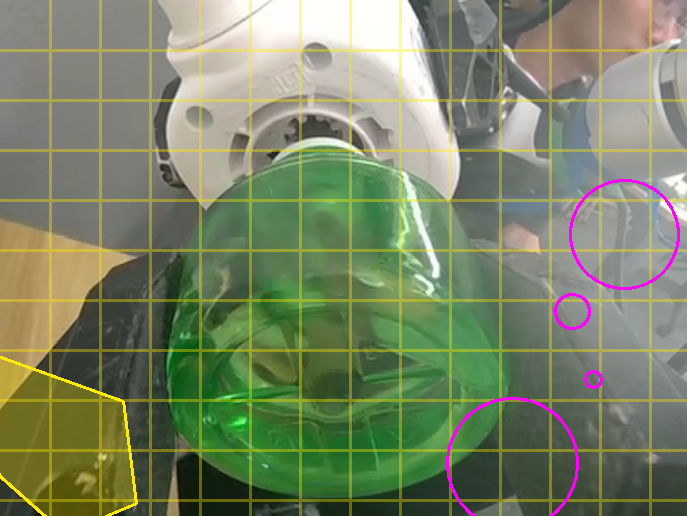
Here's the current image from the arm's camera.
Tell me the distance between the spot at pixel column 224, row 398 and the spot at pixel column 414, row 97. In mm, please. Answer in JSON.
{"result_mm": 66}

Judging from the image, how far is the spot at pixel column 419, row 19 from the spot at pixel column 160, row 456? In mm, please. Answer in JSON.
{"result_mm": 115}

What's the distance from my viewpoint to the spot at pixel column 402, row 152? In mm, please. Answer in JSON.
{"result_mm": 127}

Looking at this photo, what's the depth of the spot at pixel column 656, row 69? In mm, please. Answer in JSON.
{"result_mm": 314}

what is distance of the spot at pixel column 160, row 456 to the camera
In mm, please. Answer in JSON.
{"result_mm": 78}

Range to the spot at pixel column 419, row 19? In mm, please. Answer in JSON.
{"result_mm": 152}

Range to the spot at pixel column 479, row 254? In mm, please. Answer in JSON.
{"result_mm": 94}

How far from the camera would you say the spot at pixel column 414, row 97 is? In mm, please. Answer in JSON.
{"result_mm": 121}

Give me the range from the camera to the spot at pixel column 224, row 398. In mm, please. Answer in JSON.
{"result_mm": 85}

